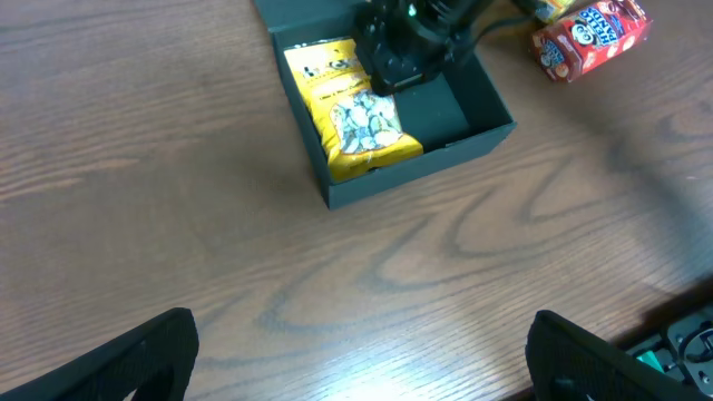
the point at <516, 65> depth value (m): 0.48
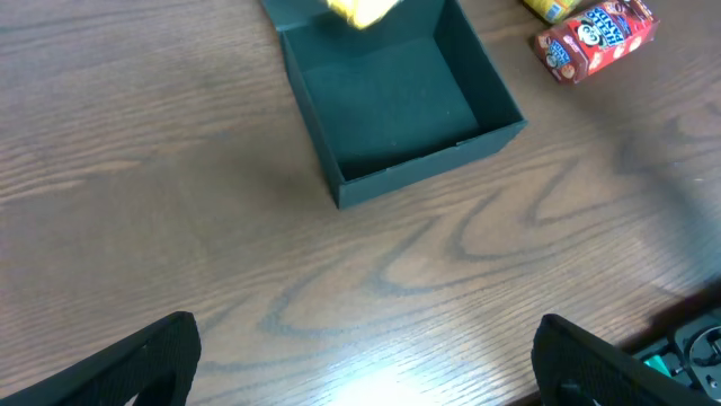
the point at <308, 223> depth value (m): 0.40
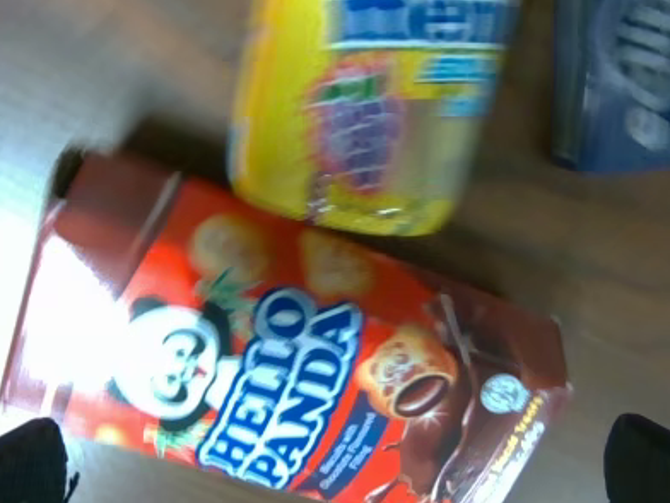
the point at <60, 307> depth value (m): 0.13
